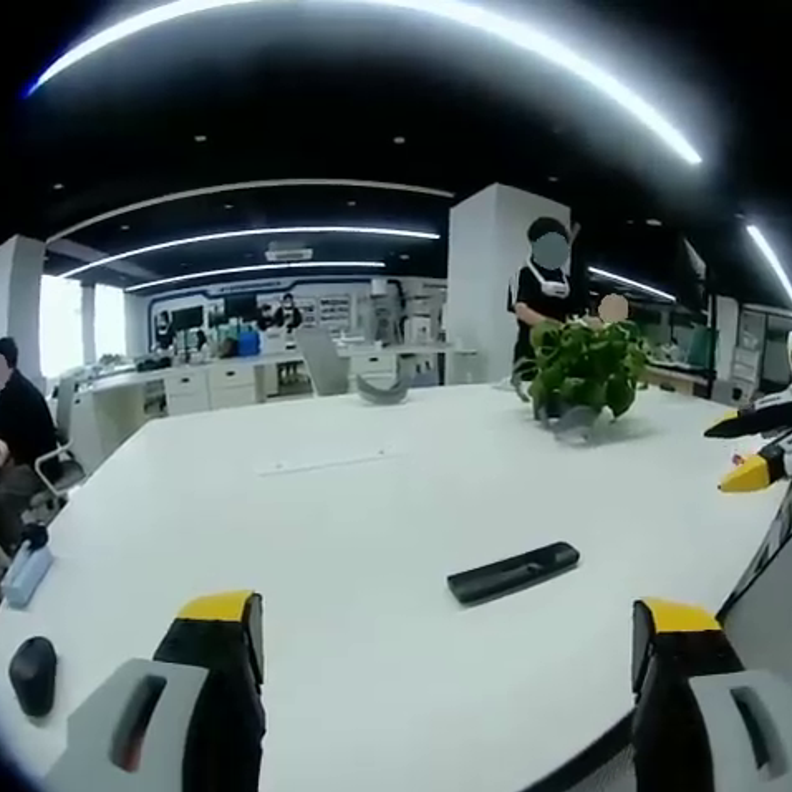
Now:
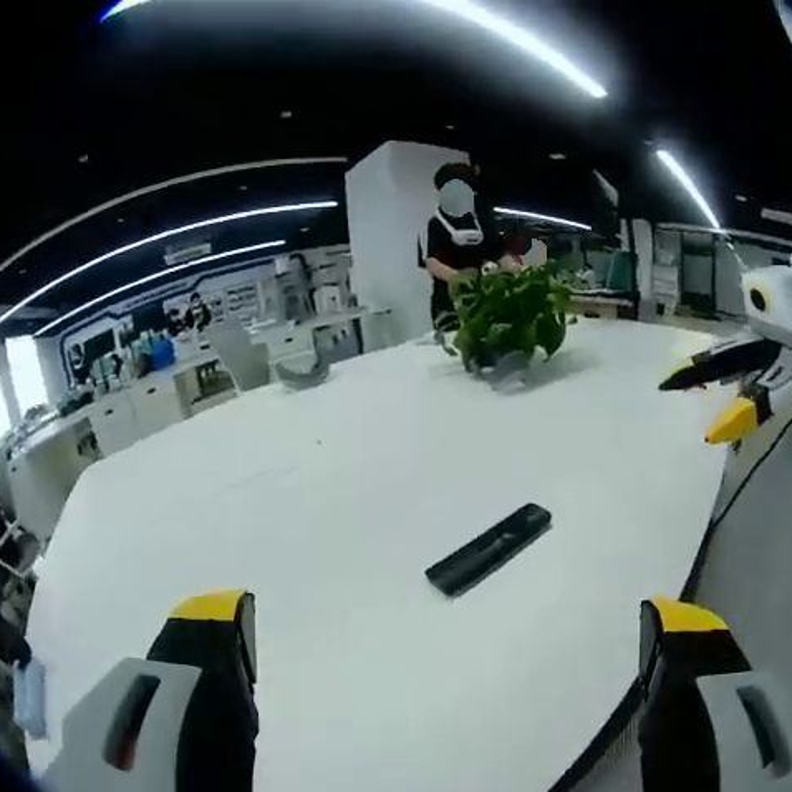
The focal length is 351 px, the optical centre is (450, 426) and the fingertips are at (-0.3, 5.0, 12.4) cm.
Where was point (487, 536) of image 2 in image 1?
[514, 561]
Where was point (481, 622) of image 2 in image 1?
[491, 636]
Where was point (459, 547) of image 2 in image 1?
[485, 564]
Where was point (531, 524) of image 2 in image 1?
[558, 561]
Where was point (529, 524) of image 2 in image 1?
[557, 560]
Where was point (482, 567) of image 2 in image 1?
[503, 586]
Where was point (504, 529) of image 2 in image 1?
[532, 558]
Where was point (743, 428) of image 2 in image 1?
[753, 483]
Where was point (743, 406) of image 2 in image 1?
[756, 463]
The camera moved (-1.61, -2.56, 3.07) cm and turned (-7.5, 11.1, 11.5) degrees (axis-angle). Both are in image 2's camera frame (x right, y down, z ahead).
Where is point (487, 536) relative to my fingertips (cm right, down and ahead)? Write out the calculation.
Same point in image 1: (514, 561)
Lens distortion: too large to triangulate
Depth ≈ 35.0 cm
Right of the camera ≈ 3.8 cm
Down from the camera ≈ 11.4 cm
From the fingertips = (right, down, depth) − fingertips = (3.8, 11.4, 35.0) − (-0.3, 5.0, 12.4) = (4.1, 6.4, 22.6) cm
Would the fingertips close on that exact spot? no
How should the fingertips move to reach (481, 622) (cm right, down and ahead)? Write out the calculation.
Same point in image 1: (491, 636)
Lens distortion: large, but it has little effect on this depth
Corrected for the turn = (491, 636) rotated by (7.5, -11.1, -11.5) degrees = (456, 571)
Parallax in y = 571 − 622 = -51 px
Pixels from centre = 571 − 426 = 145 px
Depth = (focal length × move down − pixels from centre × move ahead) ÷ parallax = (351 × (-2.56) − 145 × 3.07) ÷ (-51) = (-898.56 − 445.15) ÷ (-51) = -1343.71 ÷ (-51) = 26.3 cm
Right of the camera ≈ 2.6 cm
Down from the camera ≈ 16.5 cm
From the fingertips = (right, down, depth) − fingertips = (2.6, 16.5, 26.3) − (-0.3, 5.0, 12.4) = (2.9, 11.5, 13.9) cm
Would the fingertips close on that exact spot? no
